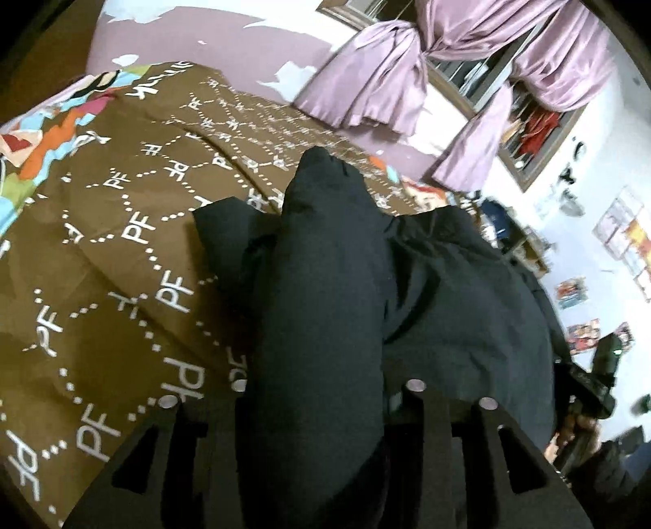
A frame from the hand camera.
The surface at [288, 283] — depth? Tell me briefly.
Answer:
3.9in.
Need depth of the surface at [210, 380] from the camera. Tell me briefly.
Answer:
4.5in, roughly.
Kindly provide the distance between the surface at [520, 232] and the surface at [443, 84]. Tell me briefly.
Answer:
Around 33.8in, point to point.
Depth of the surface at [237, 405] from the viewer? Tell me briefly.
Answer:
3.0in.
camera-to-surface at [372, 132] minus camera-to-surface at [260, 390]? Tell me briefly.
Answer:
The gap is 30.7in.
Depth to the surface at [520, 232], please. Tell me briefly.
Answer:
Looks like 41.0in.
